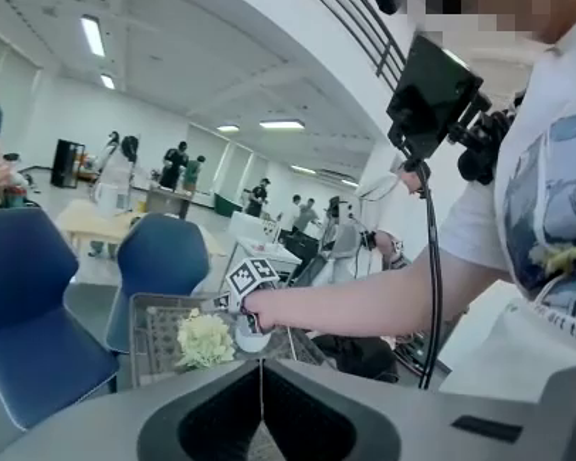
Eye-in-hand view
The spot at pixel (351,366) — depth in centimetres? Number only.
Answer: 92.7
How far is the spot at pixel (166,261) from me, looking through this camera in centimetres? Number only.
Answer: 90.6
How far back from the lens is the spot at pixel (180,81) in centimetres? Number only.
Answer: 353.6
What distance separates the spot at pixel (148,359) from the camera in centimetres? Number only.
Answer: 39.4
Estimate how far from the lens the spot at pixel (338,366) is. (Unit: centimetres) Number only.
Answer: 94.8
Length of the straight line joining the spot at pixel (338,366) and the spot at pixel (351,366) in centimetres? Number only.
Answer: 6.4
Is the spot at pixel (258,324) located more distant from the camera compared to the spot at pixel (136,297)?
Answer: no
